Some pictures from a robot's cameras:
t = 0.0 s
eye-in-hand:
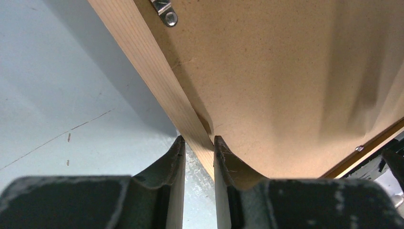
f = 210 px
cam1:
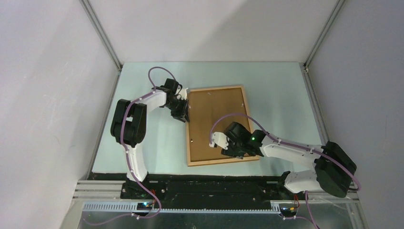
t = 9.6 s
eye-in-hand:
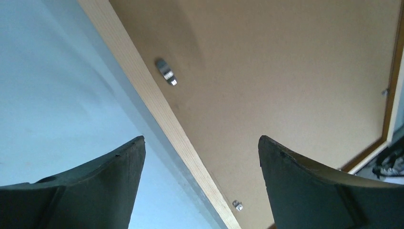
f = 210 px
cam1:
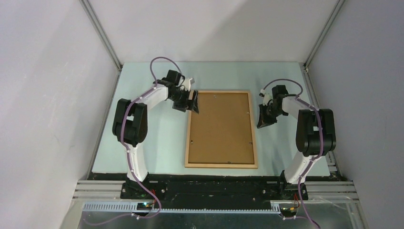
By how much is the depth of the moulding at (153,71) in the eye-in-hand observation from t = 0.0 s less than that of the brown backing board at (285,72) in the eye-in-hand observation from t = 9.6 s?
99 mm
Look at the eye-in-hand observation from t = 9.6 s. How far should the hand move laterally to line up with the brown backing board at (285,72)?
right by 87 mm
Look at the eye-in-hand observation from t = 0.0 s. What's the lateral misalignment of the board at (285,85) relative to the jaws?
right by 71 mm
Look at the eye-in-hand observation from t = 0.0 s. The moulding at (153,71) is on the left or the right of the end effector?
left
